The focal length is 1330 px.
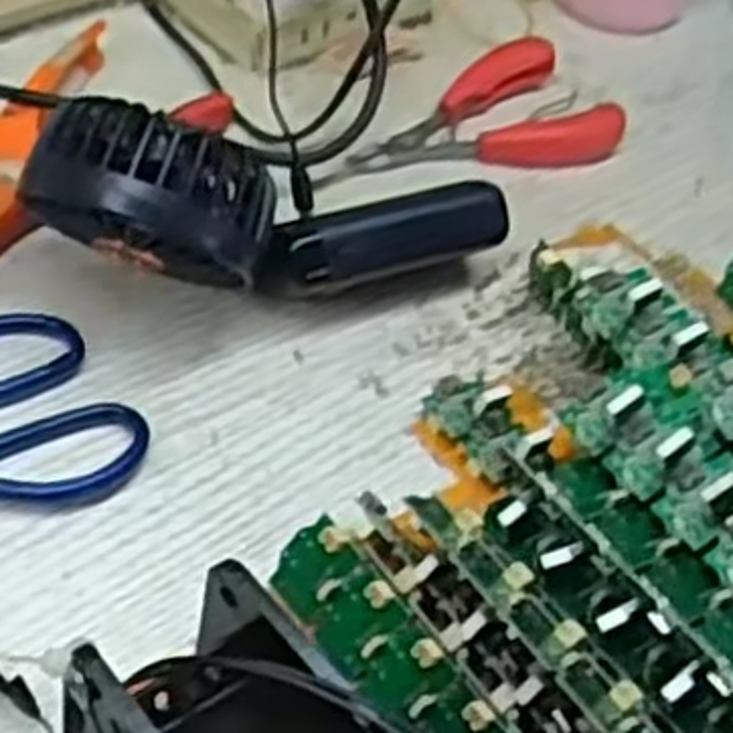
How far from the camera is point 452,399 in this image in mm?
466

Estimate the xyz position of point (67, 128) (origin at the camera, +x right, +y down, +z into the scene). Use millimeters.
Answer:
(-97, -78, 426)

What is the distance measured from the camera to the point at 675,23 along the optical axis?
2.197 feet

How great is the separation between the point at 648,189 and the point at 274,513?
23.9cm

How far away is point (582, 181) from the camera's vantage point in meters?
0.57

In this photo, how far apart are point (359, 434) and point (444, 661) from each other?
0.347 ft

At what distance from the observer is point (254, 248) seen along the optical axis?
447mm

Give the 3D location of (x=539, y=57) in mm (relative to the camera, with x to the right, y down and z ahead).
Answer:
(75, -137, 610)

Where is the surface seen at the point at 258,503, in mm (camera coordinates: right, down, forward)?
(-36, 44, 432)

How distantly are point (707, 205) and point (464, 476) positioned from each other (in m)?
0.19

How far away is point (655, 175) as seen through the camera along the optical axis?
23.04 inches

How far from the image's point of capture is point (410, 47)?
2.030 ft

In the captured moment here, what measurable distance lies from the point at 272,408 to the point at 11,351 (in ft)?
0.30

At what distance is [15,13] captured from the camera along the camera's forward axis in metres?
0.57

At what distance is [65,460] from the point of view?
0.42m

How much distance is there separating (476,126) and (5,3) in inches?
8.29

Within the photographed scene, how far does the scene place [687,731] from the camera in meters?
0.38
